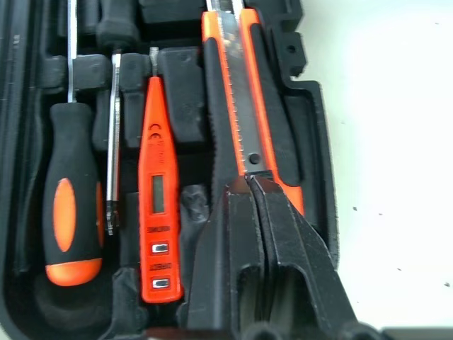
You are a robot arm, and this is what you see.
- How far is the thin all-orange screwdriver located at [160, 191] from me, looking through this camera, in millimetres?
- 125 mm
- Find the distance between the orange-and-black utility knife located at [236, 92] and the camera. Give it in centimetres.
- 13.1 cm
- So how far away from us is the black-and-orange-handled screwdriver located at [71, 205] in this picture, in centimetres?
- 11.9 cm
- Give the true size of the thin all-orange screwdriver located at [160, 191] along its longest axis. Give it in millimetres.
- 123 mm
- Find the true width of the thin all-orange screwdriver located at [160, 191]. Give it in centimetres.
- 1.8 cm
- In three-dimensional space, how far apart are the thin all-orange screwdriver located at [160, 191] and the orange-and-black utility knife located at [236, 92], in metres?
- 0.058 m
